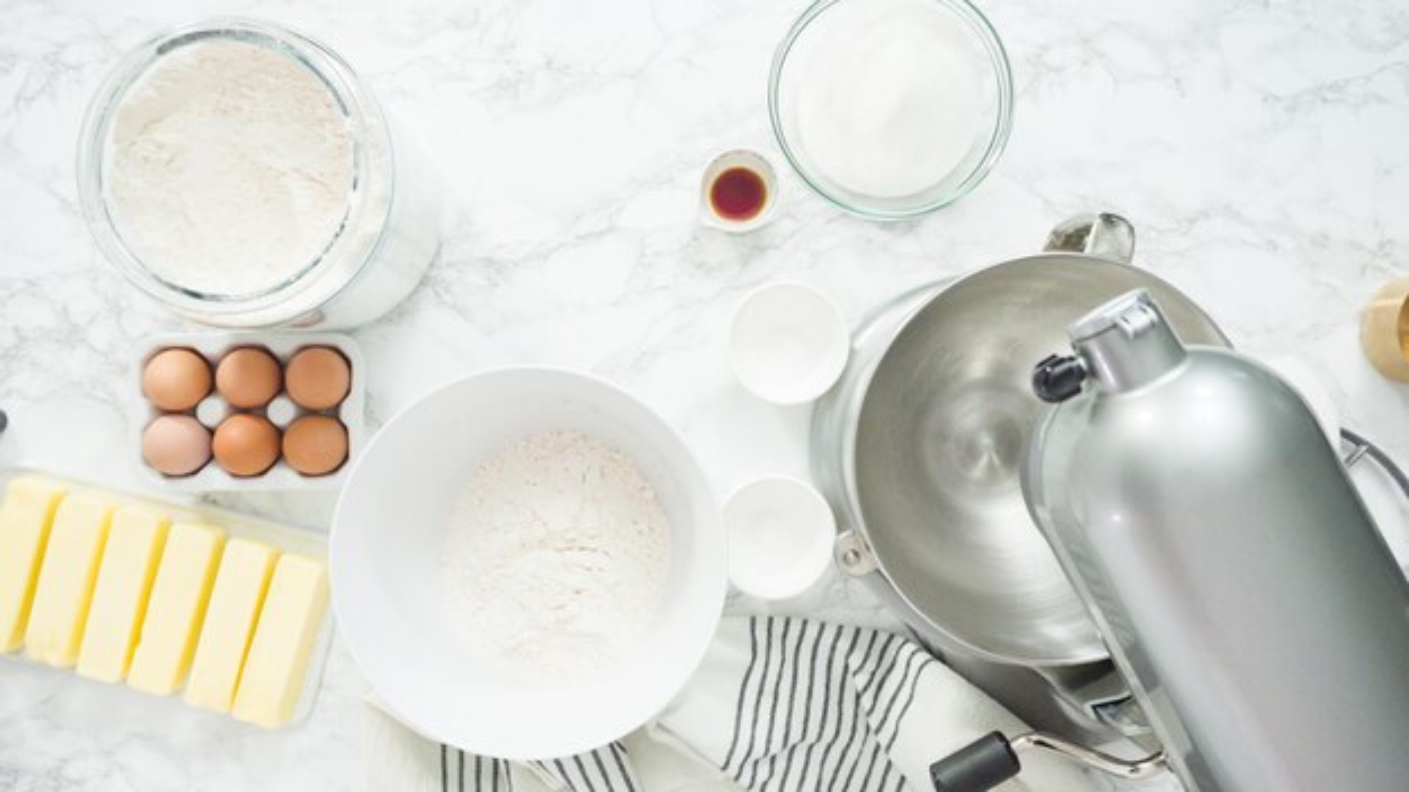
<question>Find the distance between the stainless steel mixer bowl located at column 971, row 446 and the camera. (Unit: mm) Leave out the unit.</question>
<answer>971</answer>
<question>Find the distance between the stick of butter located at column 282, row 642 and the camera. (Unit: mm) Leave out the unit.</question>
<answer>971</answer>
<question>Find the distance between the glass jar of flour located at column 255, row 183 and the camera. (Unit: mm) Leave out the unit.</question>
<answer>891</answer>
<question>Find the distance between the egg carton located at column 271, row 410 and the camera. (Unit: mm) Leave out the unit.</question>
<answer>950</answer>
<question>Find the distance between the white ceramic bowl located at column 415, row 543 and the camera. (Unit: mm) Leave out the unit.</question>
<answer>937</answer>
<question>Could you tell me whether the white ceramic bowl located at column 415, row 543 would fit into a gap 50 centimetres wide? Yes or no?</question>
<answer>Yes.</answer>
